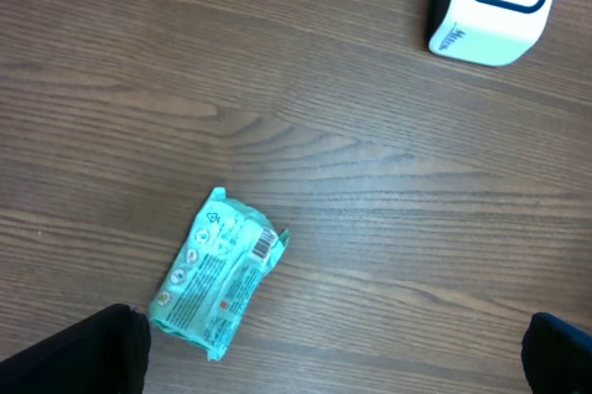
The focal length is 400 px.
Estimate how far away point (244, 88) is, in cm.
36.0
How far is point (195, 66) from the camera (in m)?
0.35
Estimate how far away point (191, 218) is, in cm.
34.7
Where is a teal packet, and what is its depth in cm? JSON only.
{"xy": [229, 254], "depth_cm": 33.3}
